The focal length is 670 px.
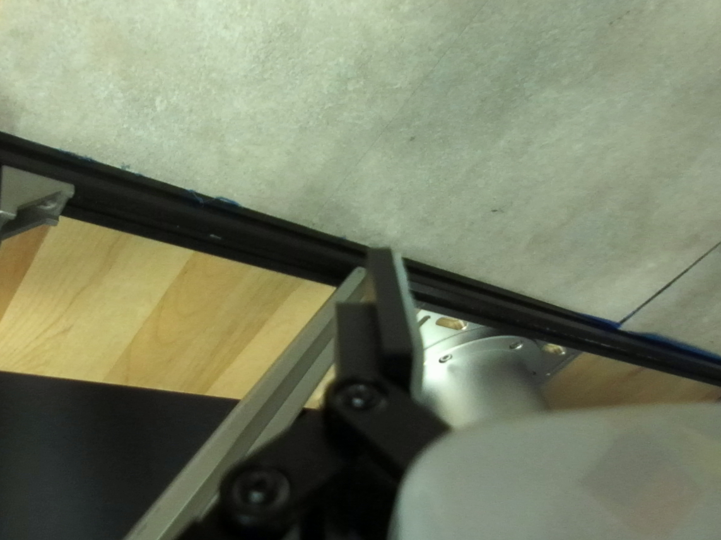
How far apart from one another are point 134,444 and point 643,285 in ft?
1.288

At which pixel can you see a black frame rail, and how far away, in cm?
[206,215], 30.0 cm

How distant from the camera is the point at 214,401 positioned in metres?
0.466

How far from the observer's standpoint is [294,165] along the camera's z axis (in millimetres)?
316

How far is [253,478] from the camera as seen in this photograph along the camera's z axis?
3.77 inches

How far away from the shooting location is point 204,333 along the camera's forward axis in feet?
1.301

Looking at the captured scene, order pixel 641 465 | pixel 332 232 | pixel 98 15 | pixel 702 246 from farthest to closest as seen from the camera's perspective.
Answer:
pixel 702 246
pixel 332 232
pixel 98 15
pixel 641 465

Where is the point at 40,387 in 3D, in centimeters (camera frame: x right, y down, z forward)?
(-20.5, 7.5, 41.7)

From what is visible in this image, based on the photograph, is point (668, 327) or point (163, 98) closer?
point (163, 98)

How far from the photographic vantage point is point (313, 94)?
0.291 m

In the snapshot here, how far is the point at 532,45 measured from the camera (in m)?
0.313

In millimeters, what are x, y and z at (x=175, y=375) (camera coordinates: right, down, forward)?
(-117, 67, 415)

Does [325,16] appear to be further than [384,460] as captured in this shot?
Yes

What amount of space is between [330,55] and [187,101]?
0.063 meters

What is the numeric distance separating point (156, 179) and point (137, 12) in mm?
79

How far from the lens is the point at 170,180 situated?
0.977ft

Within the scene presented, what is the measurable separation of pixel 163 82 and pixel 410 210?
0.509 ft

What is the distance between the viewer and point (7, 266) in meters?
0.311
